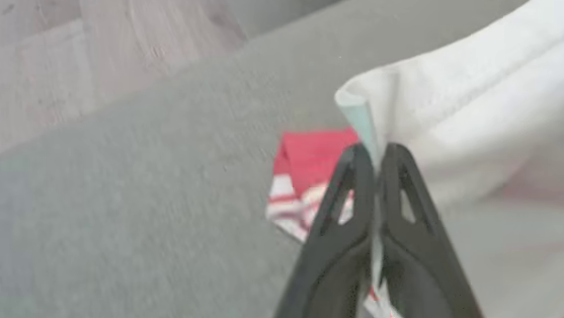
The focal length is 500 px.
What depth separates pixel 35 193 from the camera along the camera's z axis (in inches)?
11.18

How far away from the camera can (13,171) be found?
0.999ft

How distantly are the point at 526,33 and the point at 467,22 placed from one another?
11.6 centimetres

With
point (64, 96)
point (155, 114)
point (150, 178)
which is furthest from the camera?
point (64, 96)

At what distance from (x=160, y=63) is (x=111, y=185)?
697 millimetres

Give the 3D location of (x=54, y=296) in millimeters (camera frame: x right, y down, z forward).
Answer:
(-95, 58, 233)

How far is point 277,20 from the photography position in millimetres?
528

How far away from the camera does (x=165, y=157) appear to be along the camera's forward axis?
27.0cm

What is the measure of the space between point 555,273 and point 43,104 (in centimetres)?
92.9

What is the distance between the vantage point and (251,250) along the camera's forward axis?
21.6cm

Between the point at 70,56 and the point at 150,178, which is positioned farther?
the point at 70,56

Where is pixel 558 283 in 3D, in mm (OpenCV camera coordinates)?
(97, 44, 164)

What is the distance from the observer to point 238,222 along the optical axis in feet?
0.75

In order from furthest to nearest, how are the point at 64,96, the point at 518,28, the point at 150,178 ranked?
the point at 64,96, the point at 150,178, the point at 518,28

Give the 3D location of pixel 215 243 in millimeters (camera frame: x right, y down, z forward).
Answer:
(-28, 36, 224)

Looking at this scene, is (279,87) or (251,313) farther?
(279,87)

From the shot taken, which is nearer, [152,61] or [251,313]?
[251,313]

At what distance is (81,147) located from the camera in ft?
0.98

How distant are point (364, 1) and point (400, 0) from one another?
2.7cm

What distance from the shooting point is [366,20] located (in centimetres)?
30.8

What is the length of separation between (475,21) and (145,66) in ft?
2.49

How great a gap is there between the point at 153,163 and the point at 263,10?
319 millimetres

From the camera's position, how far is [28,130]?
88.8cm
